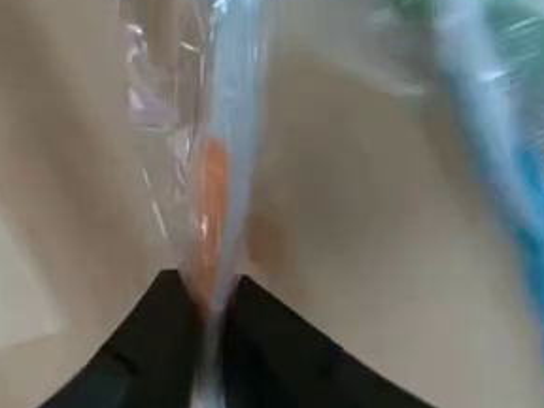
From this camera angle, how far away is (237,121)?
0.345ft

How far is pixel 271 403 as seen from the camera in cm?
7.4

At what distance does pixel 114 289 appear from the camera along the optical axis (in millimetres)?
122

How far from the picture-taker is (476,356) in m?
0.120

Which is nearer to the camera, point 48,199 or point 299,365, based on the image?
point 299,365

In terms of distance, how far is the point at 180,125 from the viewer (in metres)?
0.107

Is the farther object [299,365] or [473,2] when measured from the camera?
[473,2]

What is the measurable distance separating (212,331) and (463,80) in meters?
0.055

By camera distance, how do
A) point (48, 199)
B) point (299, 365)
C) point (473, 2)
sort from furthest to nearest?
point (48, 199) → point (473, 2) → point (299, 365)

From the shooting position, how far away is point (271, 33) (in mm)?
99

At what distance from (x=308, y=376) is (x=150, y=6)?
64 mm

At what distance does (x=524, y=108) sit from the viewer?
99 millimetres

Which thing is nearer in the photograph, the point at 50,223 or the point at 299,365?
the point at 299,365

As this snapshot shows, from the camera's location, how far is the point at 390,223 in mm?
111

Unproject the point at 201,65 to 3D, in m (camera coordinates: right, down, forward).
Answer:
(-0.012, -0.023, 0.102)

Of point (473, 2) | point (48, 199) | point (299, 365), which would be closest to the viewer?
point (299, 365)

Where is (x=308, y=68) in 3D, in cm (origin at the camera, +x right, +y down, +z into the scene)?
(0.5, -2.2, 10.1)

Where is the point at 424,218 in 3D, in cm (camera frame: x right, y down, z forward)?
(2.5, 0.2, 11.0)

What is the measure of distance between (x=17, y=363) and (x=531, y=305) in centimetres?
10.5

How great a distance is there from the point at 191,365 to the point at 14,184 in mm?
62

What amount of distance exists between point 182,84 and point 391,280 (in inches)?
2.00

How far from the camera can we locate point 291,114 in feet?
0.342

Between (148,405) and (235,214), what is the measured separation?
0.054 m
